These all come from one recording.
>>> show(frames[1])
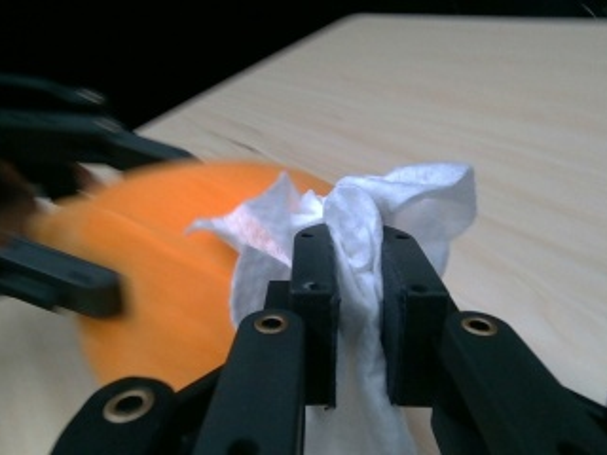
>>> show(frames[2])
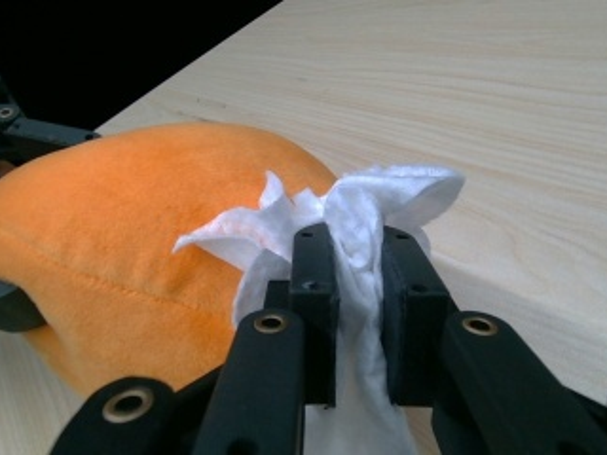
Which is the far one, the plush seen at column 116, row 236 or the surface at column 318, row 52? the surface at column 318, row 52
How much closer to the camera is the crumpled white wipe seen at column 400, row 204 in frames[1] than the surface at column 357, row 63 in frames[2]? 0.262 m
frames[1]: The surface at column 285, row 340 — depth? ~0.063 m
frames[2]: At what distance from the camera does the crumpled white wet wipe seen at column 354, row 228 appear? ~0.096 m
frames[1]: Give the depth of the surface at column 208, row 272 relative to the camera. ~0.104 m
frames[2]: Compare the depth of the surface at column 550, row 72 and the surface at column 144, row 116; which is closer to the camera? the surface at column 550, row 72
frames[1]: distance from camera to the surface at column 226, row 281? ~0.102 m
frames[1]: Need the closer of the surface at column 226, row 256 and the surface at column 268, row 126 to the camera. the surface at column 226, row 256
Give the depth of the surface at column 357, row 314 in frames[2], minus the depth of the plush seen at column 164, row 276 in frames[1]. -0.023 m
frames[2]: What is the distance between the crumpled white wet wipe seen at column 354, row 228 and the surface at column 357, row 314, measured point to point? ~0.020 m
